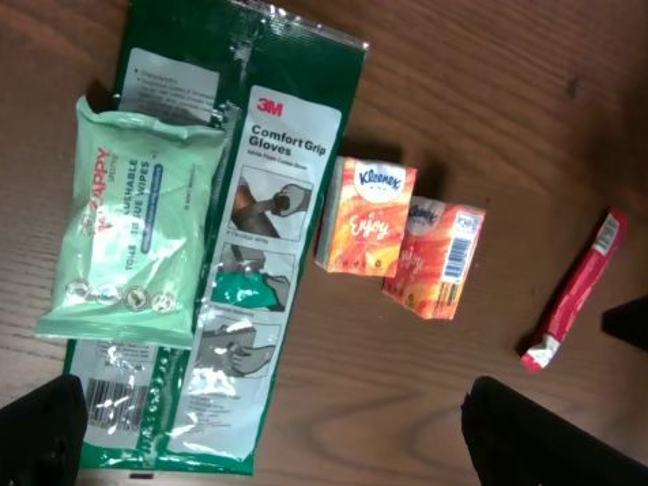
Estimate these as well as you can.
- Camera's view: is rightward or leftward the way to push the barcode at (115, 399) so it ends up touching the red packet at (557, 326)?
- Rightward.
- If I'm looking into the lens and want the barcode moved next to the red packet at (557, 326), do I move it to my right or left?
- Left.
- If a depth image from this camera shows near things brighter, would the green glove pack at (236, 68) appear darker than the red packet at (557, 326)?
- No.
